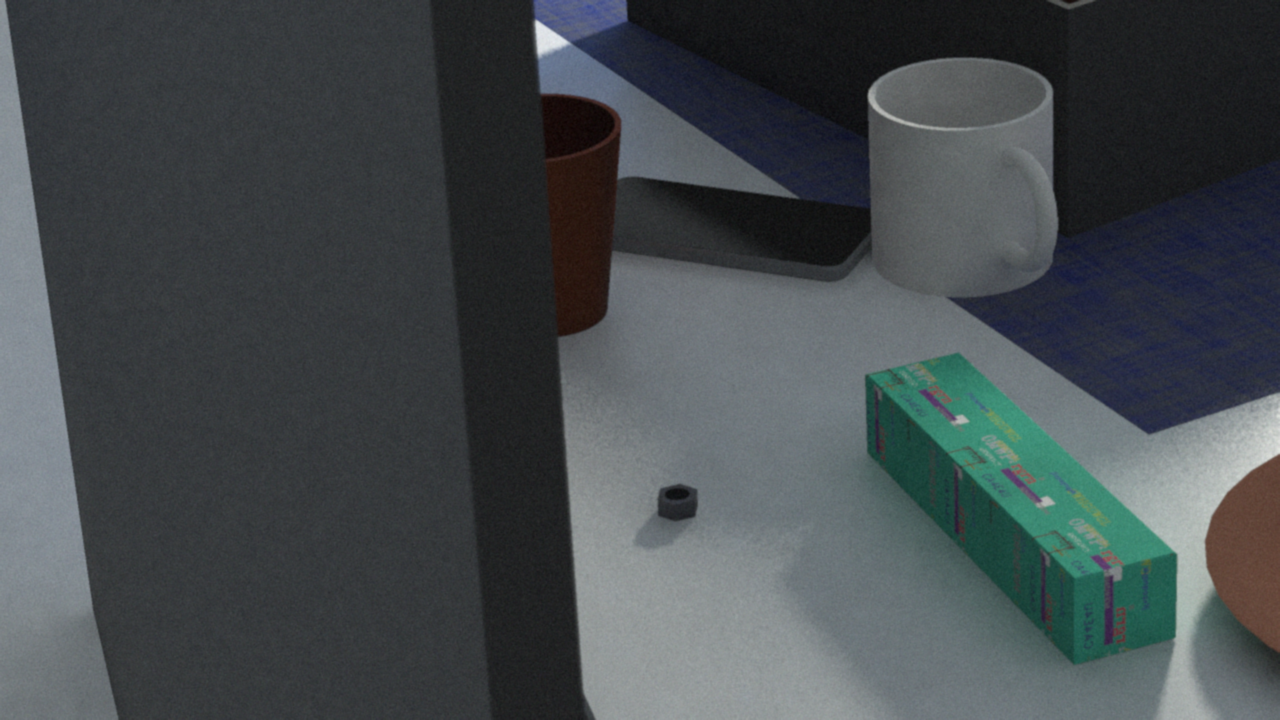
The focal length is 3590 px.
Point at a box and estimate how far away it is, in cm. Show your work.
Position in the image: (1022, 508)
Edge pixels: (969, 556), (1071, 456)
Span in the image = sqrt((1071 - 969)^2 + (556 - 456)^2) = 143 px
True span ≈ 5.9 cm
Distance from the camera = focal length * true span / span in the image = 3590 * 5.9 / 143 = 148.1 cm
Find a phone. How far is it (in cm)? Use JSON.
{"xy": [740, 229], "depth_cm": 176.2}
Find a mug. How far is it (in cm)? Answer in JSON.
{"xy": [962, 179], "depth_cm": 167.3}
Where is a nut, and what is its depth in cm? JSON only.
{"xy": [677, 502], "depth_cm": 152.4}
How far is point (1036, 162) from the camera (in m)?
1.66
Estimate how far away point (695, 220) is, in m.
1.77
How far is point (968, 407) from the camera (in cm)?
152.0
